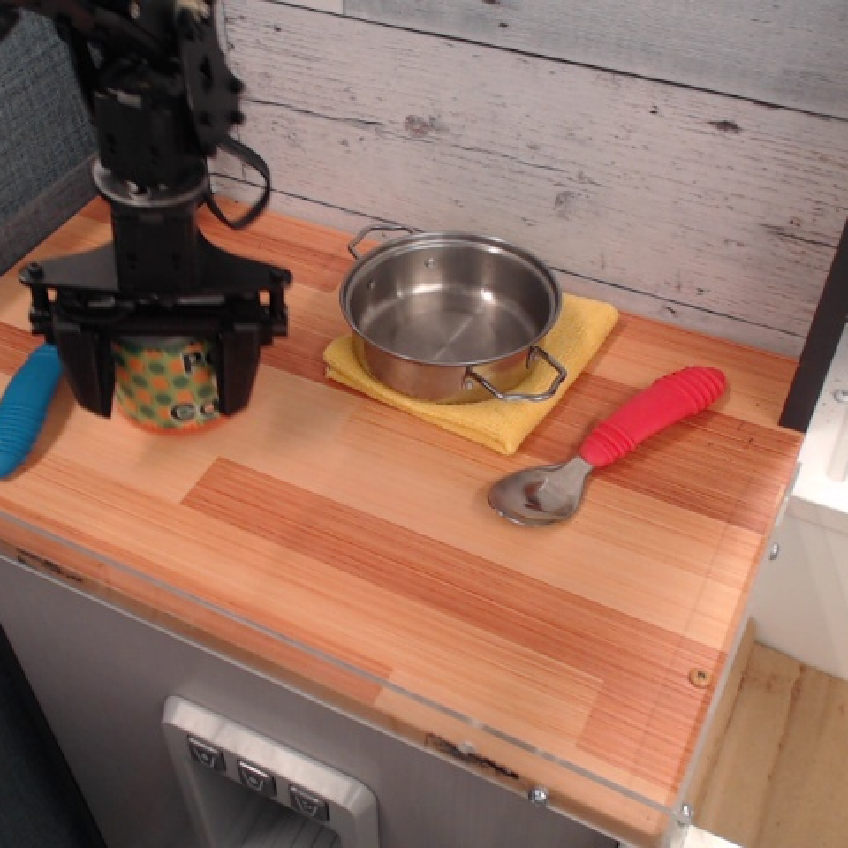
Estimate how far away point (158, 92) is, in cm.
36.0
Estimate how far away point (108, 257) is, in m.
0.423
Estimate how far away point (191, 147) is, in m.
0.377
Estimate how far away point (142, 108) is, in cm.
35.9
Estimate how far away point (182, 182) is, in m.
0.383
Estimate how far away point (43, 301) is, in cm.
41.9
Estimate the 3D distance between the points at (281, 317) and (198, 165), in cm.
7.1
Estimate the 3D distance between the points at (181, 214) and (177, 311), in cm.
5.2
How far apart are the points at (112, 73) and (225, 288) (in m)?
0.090
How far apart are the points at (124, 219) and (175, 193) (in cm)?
2.4
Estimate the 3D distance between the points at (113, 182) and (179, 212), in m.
0.025
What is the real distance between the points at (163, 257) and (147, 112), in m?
0.059
